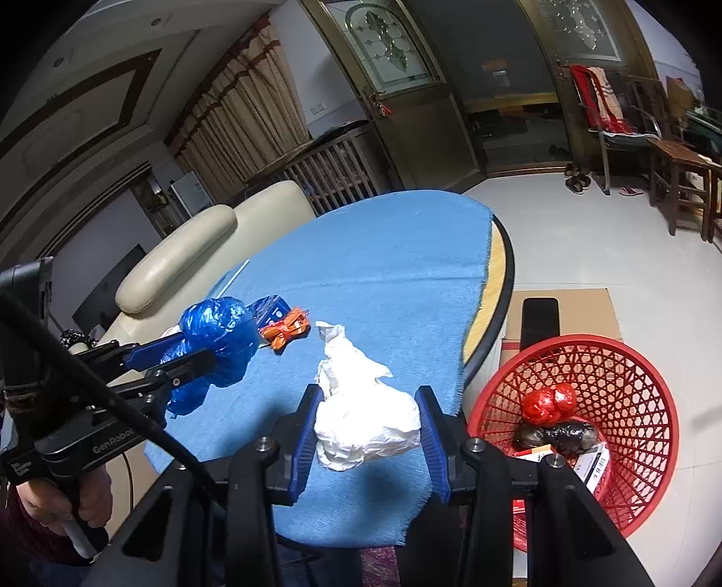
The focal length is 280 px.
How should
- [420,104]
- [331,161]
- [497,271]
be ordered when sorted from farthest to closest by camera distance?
[331,161]
[420,104]
[497,271]

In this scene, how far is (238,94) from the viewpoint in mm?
2318

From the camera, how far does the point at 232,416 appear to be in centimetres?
34.7

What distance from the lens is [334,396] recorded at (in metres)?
0.117

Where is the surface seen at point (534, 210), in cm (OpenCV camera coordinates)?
(114.4, -72.5, 152.7)

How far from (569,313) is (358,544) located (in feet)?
1.630

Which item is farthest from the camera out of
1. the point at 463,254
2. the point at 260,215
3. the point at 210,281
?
the point at 260,215

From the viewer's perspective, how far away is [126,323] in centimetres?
64.1

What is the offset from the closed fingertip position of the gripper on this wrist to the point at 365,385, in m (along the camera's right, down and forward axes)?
(-0.001, -0.006, -0.008)

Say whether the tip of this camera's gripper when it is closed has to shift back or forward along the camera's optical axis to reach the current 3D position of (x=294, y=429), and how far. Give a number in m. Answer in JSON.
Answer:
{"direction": "back", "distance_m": 0.039}

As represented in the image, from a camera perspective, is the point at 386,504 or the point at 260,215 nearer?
the point at 386,504

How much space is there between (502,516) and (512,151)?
2.982 m

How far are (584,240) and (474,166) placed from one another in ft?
4.634

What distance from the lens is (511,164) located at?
2150 mm

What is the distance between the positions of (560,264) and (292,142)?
306.6 cm

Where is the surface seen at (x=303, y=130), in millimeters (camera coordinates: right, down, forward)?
(-710, -2129, 2588)

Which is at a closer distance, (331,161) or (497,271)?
(497,271)

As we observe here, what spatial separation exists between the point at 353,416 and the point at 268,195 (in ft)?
3.813

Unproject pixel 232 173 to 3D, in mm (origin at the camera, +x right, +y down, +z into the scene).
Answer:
(-1979, -2148, 3382)

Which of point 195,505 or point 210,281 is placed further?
point 210,281

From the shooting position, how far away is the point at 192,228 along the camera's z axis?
31.06 inches

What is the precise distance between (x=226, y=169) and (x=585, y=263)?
438.7cm

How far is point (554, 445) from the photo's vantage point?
0.865 feet

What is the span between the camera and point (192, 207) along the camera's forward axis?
367.7 centimetres

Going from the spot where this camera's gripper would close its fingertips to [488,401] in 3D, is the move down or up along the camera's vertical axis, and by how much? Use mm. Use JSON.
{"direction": "down", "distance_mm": 53}

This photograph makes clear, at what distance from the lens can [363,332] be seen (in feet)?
1.173

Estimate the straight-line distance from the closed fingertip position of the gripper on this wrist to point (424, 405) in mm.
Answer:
34
